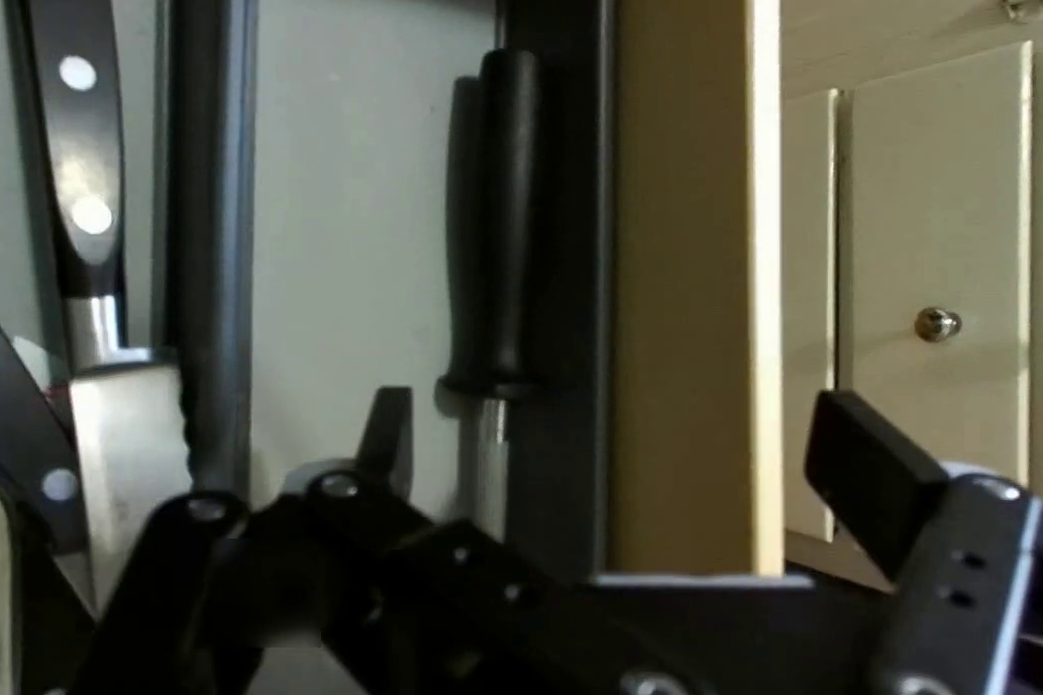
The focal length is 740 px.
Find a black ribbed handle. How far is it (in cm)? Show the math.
Location: (492, 233)
Opposite edges: (487, 396), (497, 49)
Size in the image = sqrt((497 - 487)^2 + (396 - 49)^2) = 347 px
True size: about 11.1 cm
Depth = focal length * true size / size in the image = 740 * 11.1 / 347 = 23.7 cm
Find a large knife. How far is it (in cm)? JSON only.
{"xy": [124, 388], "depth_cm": 18.4}
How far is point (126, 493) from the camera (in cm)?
18.5
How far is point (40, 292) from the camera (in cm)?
19.1
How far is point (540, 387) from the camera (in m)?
0.25
